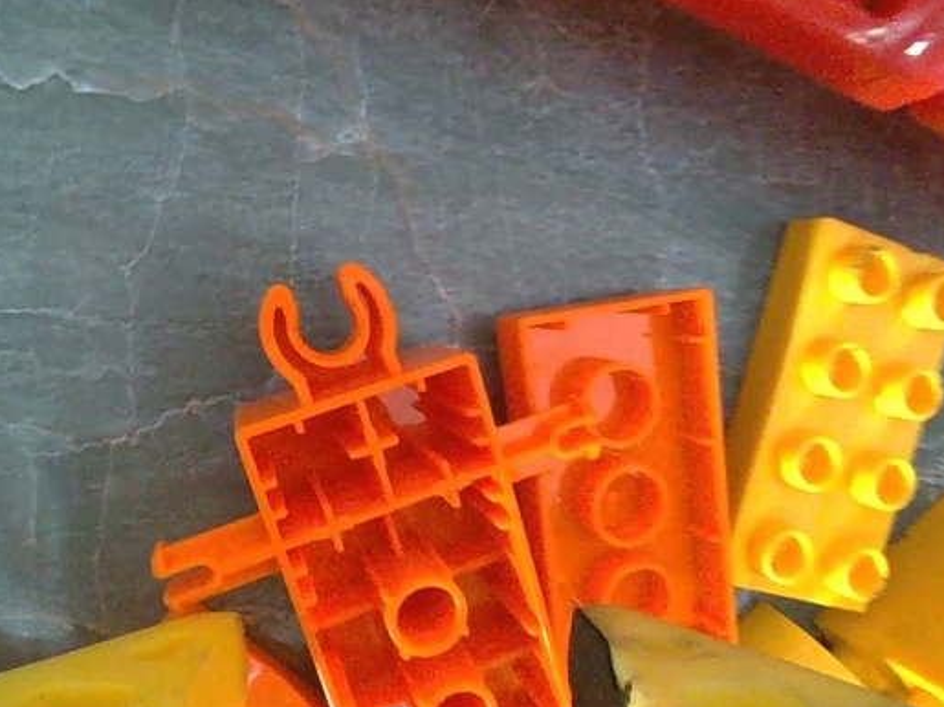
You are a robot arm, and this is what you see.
If this image had been mistakenly mirrored left-to-right, on which side of the yellow brick at (844, 435) would the orange brick at (404, 544) appear, left or right?
Answer:
right
Would taping a card over the right half of the image leave the red bins at (789, 13) mostly uncovered?
Answer:
no
If the gripper swept sideways toward the yellow brick at (844, 435), which of its sides, right or left, would the gripper reach first, as seen from the camera?
Answer:
left
